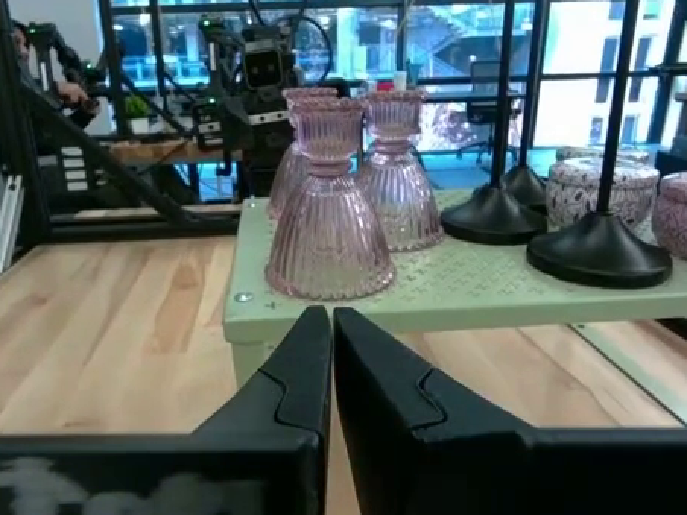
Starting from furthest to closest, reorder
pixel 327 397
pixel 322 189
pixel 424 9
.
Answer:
pixel 424 9 → pixel 322 189 → pixel 327 397

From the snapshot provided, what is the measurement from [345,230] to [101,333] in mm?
346

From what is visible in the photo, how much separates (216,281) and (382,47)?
4.119 meters

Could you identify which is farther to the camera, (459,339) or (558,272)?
(459,339)

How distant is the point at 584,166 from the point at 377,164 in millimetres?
133

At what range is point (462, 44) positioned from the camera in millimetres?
4328

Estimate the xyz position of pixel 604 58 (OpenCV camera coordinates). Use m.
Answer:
(2.233, -1.719, 4.440)

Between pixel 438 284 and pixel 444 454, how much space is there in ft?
0.686

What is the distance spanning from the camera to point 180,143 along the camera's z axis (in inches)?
66.85

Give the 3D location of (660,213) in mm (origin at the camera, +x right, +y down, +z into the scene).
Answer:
(177, -25, 295)

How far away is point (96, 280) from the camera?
0.590 metres

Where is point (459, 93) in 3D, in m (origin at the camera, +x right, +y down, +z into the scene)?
(1.023, -1.464, 4.486)

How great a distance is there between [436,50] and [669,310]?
14.744 feet

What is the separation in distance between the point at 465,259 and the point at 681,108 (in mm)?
3885

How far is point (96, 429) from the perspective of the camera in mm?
344

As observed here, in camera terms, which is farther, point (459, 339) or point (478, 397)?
point (459, 339)

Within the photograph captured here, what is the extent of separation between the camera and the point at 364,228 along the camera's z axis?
245 mm

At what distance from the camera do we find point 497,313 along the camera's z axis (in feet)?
0.775

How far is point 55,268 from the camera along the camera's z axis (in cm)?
62.7

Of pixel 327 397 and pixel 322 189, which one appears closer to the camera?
pixel 327 397

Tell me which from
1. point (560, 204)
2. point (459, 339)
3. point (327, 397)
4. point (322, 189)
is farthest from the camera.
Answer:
point (459, 339)

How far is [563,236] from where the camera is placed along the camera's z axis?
0.280 meters

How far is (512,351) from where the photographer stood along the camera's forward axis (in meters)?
0.448
